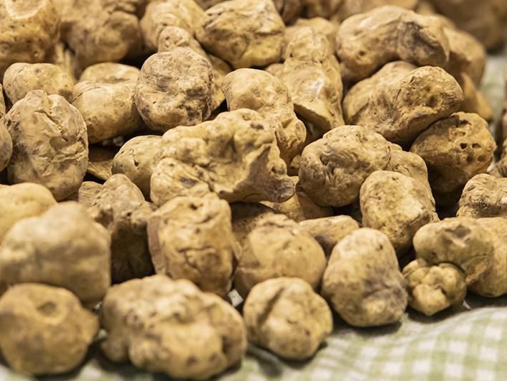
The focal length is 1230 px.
The estimate for the length of the single truffle @ 171,328 is 4.0 cm.
Along the camera's viewing axis, the single truffle @ 171,328 is 32.6 cm out.
